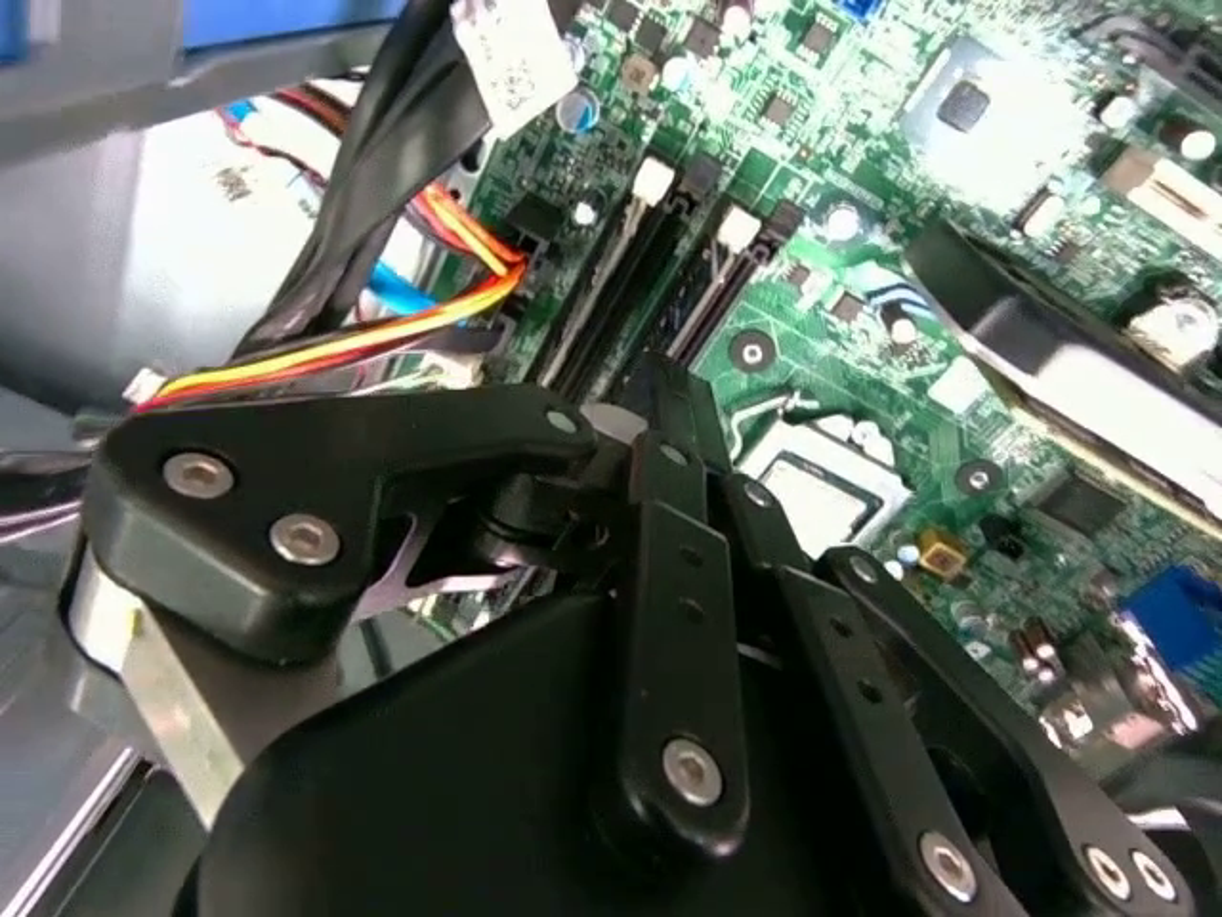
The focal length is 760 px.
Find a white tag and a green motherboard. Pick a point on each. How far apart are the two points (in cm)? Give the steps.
White tag: pixel (510, 42), depth ~ 9.8 cm
Green motherboard: pixel (812, 106), depth ~ 16.3 cm
Offset across the image ~ 6.1 cm
Depth offset = 16.3 - 9.8 = 6.5 cm
Distance = sqrt(offset across the image**2 + depth offset**2) = sqrt(6.1**2 + 6.5**2) = 8.9 cm
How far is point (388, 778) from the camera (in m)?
0.059
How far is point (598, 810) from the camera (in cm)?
6.3
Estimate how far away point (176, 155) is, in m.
0.201
